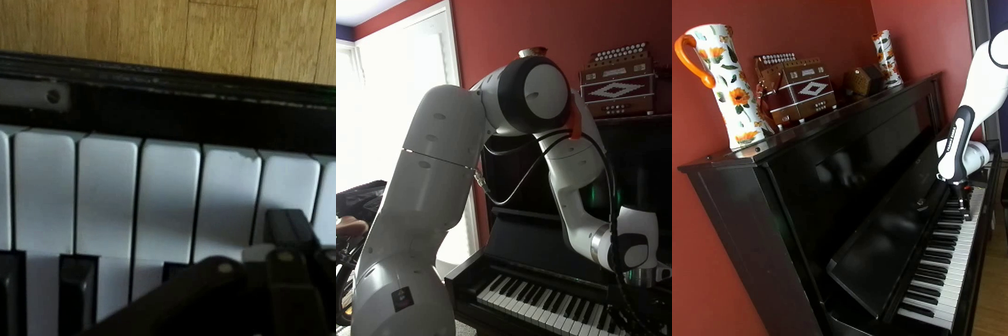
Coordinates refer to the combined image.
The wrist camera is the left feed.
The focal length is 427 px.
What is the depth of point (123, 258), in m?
0.170
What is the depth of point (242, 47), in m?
0.854
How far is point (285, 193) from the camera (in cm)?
16.5
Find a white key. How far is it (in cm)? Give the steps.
Position in the image: (288, 184)
Edges: (259, 196), (313, 203)
Size in the image = √((313 - 259)² + (203 - 196)²) = 54 px
True size ≈ 2.1 cm
Depth = focal length · true size / size in the image = 427 · 2.1 / 54 = 16.6 cm
